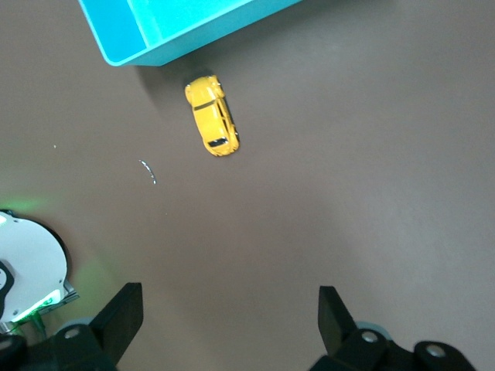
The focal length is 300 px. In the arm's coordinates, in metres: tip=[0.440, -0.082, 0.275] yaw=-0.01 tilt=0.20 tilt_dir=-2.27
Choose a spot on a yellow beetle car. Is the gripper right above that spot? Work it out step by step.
Yellow beetle car: at (205, 94)
Spot straight below the gripper: (267, 184)
Error right in the picture ~ -0.076 m
Error up in the picture ~ 0.125 m
Picture right, in the arm's axes = (cos(yaw), sin(yaw)) = (cos(-0.01), sin(-0.01)) = (1.000, -0.010)
Picture up, in the arm's axes = (-sin(yaw), cos(yaw)) = (0.010, 1.000)
Move = error right * picture right + error up * picture up = -0.076 * (1.000, -0.010) + 0.125 * (0.010, 1.000) = (-0.075, 0.126) m
Target = tip + move = (0.440, -0.082) + (-0.075, 0.126) = (0.365, 0.044) m
Distance to move = sqrt((-0.075)**2 + 0.126**2) = 0.147 m
Lined up (within 0.02 m)? 0.147 >= 0.02, so no
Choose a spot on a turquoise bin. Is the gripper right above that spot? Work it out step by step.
Turquoise bin: at (140, 32)
Spot straight below the gripper: (267, 184)
Error right in the picture ~ -0.166 m
Error up in the picture ~ 0.208 m
Picture right, in the arm's axes = (cos(yaw), sin(yaw)) = (cos(-0.01), sin(-0.01)) = (1.000, -0.010)
Picture up, in the arm's axes = (-sin(yaw), cos(yaw)) = (0.010, 1.000)
Move = error right * picture right + error up * picture up = -0.166 * (1.000, -0.010) + 0.208 * (0.010, 1.000) = (-0.164, 0.210) m
Target = tip + move = (0.440, -0.082) + (-0.164, 0.210) = (0.276, 0.128) m
Distance to move = sqrt((-0.164)**2 + 0.210**2) = 0.266 m
Lined up (within 0.02 m)? 0.266 >= 0.02, so no
